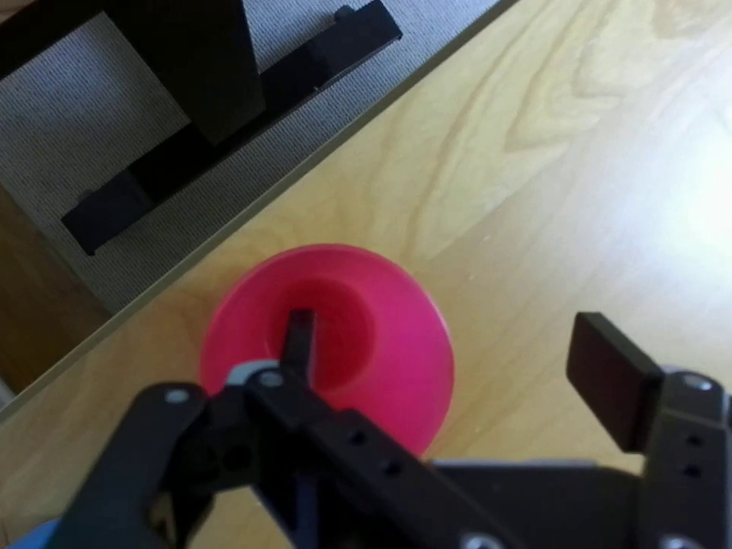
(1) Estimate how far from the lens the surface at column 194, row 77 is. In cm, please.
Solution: 55.0cm
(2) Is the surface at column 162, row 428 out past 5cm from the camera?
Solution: yes
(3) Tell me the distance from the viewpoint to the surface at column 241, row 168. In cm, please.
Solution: 100.1cm
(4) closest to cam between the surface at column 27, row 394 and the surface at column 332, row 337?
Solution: the surface at column 332, row 337
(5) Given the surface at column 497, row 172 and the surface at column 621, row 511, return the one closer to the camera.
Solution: the surface at column 621, row 511
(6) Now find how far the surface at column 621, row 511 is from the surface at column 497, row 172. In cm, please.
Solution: 19.3cm
